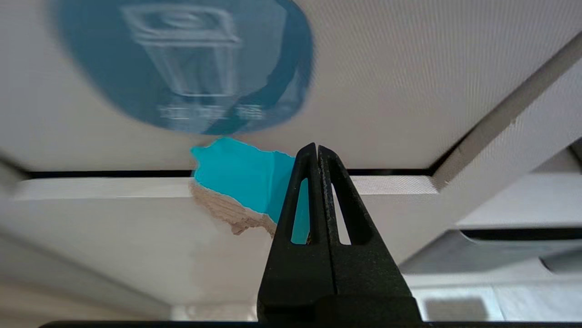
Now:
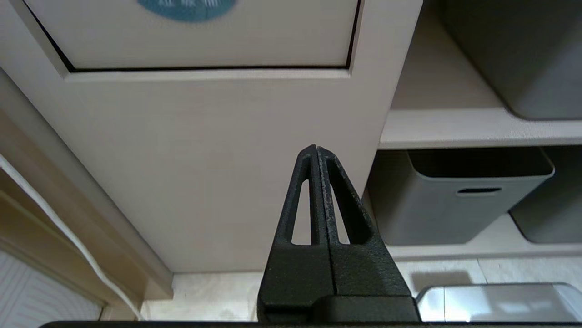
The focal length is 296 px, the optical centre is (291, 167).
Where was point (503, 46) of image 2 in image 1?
out of view
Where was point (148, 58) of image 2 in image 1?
[143, 164]
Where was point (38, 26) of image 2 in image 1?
out of view
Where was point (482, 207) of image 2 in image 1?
[518, 254]
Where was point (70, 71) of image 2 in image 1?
[21, 179]
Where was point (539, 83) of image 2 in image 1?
out of view
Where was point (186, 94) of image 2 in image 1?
[201, 207]
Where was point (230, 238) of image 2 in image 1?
[238, 287]
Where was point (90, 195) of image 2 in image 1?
[69, 285]
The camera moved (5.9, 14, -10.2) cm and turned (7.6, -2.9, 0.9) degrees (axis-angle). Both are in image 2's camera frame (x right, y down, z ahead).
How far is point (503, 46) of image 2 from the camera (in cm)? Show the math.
Same point in image 1: out of view, so can't triangulate
Depth ~ 45.8 cm
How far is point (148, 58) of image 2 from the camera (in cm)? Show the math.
Same point in image 1: (143, 164)
Lens distortion: small
With the camera's turn undone = (143, 164) rotated by (-7.6, 2.9, -0.9) degrees = (160, 205)
Disparity in y = 205 - 58 = 147 px
Pixels from centre = 205 - 167 = 38 px
Depth = (focal length * move down - pixels from centre * move ahead) / disparity = (296 * 14 - 38 * (-10.2)) / 147 = (4144 - (-387.6)) / 147 = 4531.6 / 147 = 30.8 cm
